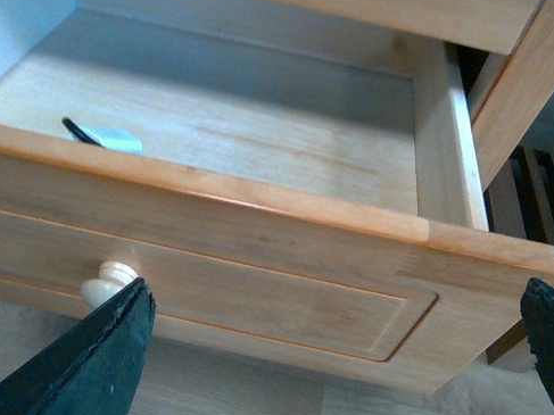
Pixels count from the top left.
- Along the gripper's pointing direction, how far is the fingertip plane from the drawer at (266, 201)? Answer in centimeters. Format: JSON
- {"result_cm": 8.0}
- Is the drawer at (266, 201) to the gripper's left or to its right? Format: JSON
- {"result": "left"}
